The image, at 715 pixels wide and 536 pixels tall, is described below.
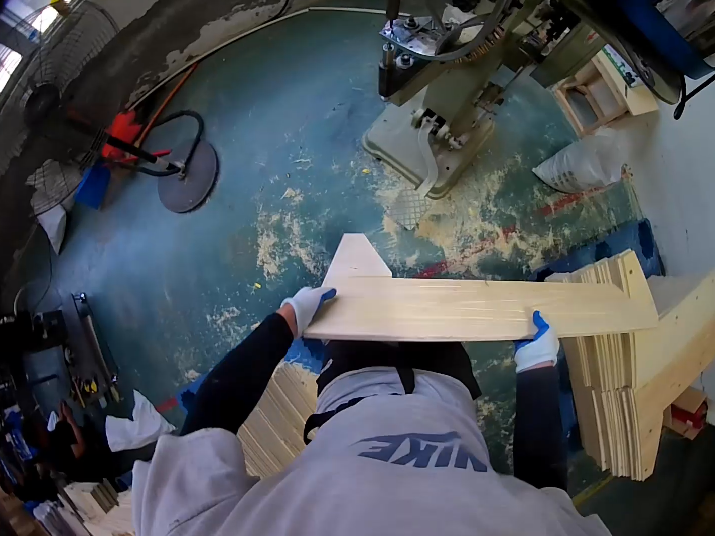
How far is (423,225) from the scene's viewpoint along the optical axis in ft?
4.54

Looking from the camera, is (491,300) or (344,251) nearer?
(491,300)

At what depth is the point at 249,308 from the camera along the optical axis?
1.43m

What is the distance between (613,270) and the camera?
0.77 meters

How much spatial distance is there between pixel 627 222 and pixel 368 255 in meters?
1.63

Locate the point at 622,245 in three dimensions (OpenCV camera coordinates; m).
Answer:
(1.440, -0.146, 1.219)

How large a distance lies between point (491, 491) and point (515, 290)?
51.4 cm

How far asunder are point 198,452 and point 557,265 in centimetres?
152.2

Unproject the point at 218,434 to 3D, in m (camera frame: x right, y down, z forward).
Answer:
(-0.159, 0.179, 0.278)

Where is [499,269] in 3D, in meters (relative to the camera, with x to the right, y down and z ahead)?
(0.686, 0.003, 1.383)

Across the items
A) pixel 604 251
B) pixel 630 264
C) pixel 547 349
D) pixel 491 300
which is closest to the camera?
pixel 547 349

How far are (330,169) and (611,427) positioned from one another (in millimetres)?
1800

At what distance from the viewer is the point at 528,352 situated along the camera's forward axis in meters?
0.46

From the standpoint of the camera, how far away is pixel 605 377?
0.88m

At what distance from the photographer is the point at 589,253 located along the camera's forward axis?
4.054ft

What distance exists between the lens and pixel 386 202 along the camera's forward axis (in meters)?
1.38

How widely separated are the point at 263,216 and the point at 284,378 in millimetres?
749

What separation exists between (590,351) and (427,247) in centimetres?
87.7

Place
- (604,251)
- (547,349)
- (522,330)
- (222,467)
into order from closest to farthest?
1. (222,467)
2. (547,349)
3. (522,330)
4. (604,251)

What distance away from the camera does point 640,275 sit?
69.8 cm

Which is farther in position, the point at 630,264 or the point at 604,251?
the point at 604,251

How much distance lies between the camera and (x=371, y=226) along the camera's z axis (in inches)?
55.68
